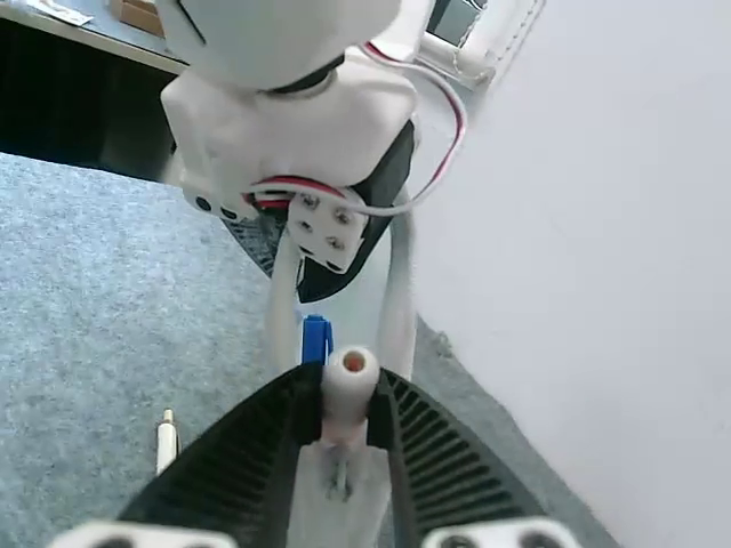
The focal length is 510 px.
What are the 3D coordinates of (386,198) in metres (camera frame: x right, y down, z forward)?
(0.003, -0.024, 0.161)

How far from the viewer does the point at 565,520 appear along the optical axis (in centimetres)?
40.8

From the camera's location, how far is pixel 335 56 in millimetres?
128

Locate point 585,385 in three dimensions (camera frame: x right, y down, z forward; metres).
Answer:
(0.181, 0.096, 0.450)

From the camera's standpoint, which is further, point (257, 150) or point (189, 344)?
point (189, 344)

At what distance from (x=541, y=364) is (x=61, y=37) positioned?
3.535ft

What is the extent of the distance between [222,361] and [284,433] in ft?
1.01

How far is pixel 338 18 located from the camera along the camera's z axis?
11.9 cm

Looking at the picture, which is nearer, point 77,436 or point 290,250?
point 290,250

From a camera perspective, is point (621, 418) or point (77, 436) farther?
point (621, 418)

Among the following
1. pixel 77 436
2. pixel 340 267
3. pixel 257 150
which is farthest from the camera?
pixel 77 436

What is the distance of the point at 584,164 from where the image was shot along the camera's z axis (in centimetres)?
46.8

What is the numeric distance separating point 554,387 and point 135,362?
0.35m

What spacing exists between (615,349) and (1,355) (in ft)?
1.46

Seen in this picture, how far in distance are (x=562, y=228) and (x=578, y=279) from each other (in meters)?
0.05

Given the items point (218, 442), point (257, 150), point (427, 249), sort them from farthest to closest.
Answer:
point (427, 249) > point (257, 150) > point (218, 442)

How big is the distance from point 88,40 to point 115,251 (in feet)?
2.44

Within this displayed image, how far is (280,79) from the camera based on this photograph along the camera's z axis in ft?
0.42

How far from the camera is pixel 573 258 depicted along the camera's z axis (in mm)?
468

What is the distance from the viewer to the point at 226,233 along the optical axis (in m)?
0.54

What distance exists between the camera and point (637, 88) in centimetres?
44.1

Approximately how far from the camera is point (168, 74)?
3.464 ft

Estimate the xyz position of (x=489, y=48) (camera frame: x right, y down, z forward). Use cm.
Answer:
(12.0, -24.1, 55.0)
